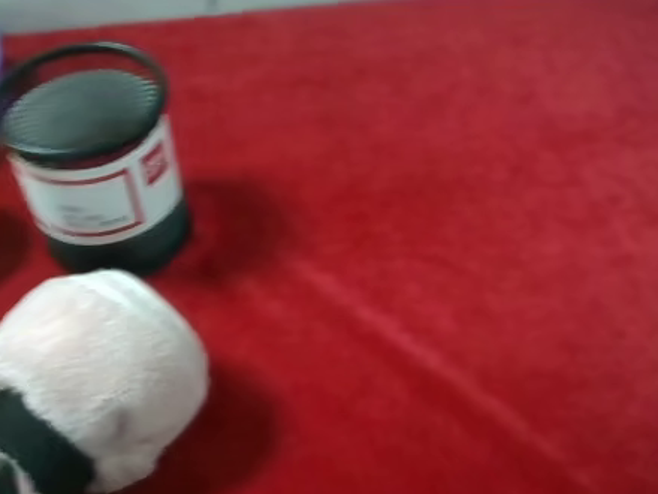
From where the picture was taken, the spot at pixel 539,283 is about 48.0 cm away.
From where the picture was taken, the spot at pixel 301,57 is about 62.6 cm away.
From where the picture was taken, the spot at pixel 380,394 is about 43.6 cm away.
